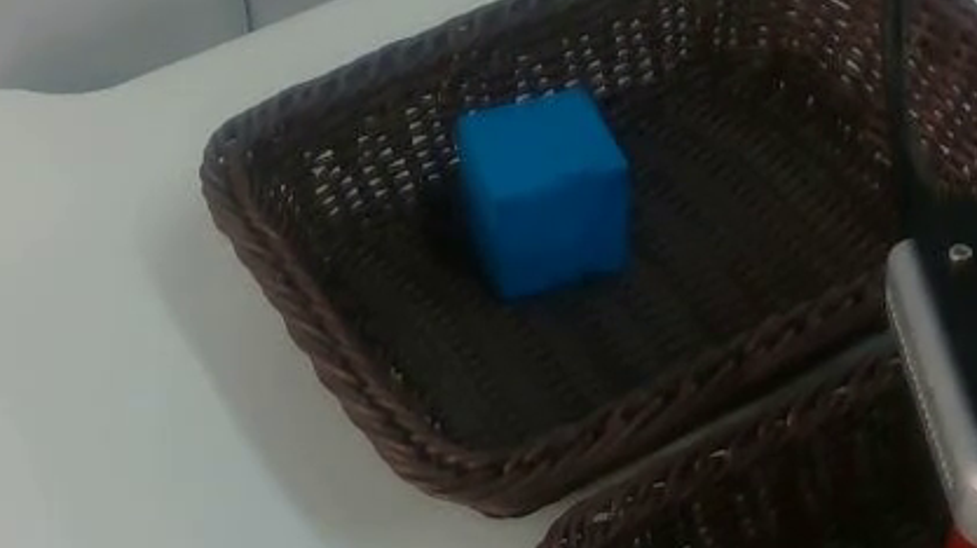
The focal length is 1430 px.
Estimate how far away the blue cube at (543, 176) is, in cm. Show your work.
Physical size ≈ 6.7 cm
Endpoints: (525, 102), (570, 281)
Size in the image = √((570 - 525)² + (281 - 102)²) = 185 px
Depth = focal length × physical size / size in the image = 1430 × 6.7 / 185 = 51.8 cm
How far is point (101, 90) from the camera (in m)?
0.638
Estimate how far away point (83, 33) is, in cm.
64.7
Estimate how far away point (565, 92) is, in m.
0.530
